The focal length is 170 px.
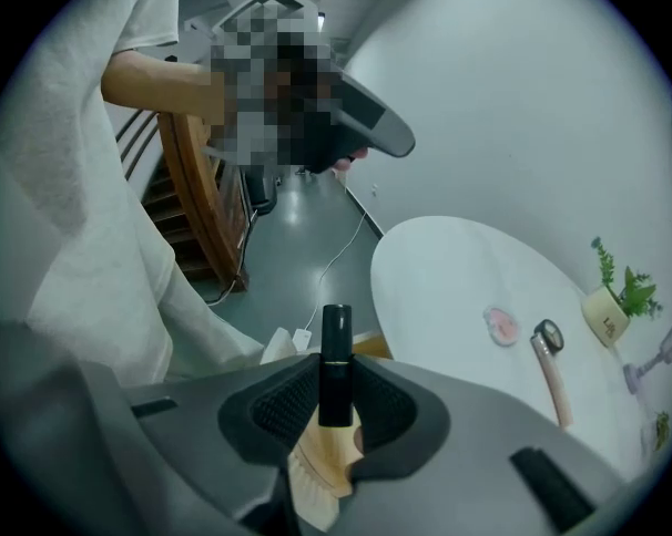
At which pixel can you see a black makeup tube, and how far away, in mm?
(335, 333), 117 mm

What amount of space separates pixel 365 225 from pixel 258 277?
4.147 ft

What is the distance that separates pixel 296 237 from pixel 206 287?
93.0 centimetres

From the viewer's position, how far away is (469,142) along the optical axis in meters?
0.53

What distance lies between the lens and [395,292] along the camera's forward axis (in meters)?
0.19

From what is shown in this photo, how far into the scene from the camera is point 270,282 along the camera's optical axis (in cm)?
121.1

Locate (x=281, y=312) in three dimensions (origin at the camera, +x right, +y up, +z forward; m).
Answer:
(-0.356, -0.290, 1.037)

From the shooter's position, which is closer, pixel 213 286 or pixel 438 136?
pixel 438 136

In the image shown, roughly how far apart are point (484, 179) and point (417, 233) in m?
0.58

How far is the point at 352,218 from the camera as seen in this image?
78.33 inches

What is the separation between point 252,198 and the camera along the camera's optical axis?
1.88 metres

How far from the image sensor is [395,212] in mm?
1327

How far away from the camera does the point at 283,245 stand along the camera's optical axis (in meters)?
1.55

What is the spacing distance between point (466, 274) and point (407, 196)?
108.8 centimetres

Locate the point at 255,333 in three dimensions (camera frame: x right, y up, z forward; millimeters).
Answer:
(-488, -397, 919)

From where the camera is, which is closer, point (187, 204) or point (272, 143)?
point (272, 143)

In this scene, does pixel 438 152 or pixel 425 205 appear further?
pixel 425 205

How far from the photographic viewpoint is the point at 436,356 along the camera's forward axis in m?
0.13
